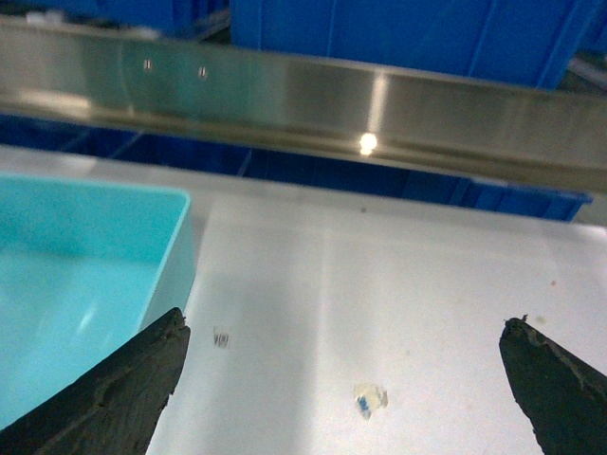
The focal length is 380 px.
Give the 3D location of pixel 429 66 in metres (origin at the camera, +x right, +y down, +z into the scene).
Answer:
(0.115, -0.164, 0.373)

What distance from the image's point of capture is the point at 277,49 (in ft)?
1.217

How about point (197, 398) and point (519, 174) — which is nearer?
point (197, 398)

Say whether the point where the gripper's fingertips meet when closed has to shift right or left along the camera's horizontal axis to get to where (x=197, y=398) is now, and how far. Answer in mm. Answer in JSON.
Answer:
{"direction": "left", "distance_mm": 100}

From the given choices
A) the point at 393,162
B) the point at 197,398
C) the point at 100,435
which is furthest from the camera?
the point at 393,162

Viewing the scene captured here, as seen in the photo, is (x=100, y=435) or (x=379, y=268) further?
(x=379, y=268)

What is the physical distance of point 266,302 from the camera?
370mm

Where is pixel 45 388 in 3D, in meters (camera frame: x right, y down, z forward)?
(-0.209, 0.122, 0.299)

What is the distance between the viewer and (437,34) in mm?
352

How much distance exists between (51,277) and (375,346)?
31.7 cm

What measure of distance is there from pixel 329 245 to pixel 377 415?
0.188 metres

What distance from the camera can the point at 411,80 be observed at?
0.362 m

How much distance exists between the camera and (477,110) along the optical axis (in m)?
0.375

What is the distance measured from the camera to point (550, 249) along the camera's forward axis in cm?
46.3

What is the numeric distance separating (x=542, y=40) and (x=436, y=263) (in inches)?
9.22

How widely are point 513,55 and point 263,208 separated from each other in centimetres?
30.2

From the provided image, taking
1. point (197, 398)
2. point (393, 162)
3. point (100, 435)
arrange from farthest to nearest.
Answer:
point (393, 162) > point (197, 398) > point (100, 435)

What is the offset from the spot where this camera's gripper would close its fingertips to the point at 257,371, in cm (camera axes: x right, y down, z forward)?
(-5.5, 9.3, 22.2)

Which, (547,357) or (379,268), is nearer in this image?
(547,357)

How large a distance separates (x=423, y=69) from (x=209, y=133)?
233mm

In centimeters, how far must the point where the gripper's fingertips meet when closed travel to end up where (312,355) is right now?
25.1

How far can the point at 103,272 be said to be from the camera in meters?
0.376

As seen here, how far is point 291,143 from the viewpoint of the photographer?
41.5 cm

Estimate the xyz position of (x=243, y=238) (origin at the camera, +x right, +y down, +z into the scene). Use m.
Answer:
(-0.076, 0.004, 0.427)

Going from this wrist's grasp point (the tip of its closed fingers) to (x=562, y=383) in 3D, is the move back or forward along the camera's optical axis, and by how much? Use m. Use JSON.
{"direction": "back", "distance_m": 0.022}

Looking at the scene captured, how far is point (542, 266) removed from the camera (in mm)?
442

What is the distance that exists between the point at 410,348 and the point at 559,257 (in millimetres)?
242
